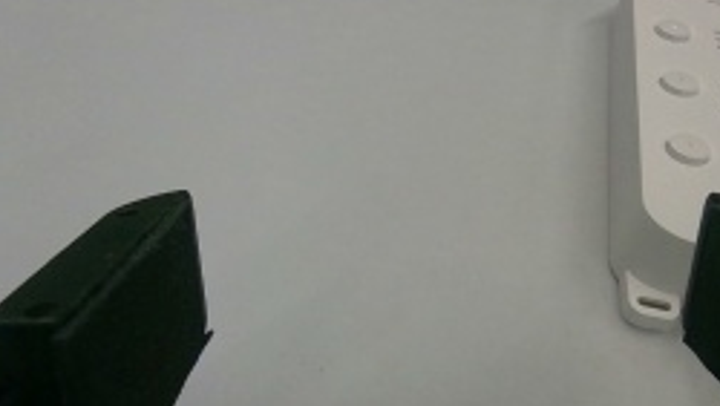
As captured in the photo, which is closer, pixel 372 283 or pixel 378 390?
pixel 378 390

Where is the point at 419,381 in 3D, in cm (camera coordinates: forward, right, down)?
(18.4, 1.8, 5.4)

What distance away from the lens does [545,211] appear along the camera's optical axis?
0.237 meters

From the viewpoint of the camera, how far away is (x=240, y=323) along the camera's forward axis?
20.0 cm

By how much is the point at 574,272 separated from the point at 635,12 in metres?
0.141

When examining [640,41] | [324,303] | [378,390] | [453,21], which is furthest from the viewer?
[453,21]

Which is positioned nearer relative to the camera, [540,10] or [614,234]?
[614,234]

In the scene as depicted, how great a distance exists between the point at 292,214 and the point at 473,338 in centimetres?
8.3

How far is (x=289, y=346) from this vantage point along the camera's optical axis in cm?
19.3

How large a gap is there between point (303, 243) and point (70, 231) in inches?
3.28

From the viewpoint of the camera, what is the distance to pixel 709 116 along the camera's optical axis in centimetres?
23.0

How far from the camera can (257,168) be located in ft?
0.836

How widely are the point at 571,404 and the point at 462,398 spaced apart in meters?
0.033

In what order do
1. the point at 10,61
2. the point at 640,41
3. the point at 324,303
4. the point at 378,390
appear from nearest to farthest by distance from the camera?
the point at 378,390 → the point at 324,303 → the point at 640,41 → the point at 10,61

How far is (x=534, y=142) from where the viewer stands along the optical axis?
0.880 feet

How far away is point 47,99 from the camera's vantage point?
28.8cm

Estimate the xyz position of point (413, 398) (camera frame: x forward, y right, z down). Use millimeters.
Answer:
(180, 16, 58)

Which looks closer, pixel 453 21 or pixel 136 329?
pixel 136 329

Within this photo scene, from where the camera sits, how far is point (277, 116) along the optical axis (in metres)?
0.280

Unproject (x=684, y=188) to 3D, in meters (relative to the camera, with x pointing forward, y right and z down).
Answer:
(0.201, 0.107, -0.005)

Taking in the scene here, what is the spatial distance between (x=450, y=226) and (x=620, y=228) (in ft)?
0.197

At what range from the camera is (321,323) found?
0.200 m

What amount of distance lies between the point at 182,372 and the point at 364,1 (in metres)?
0.300
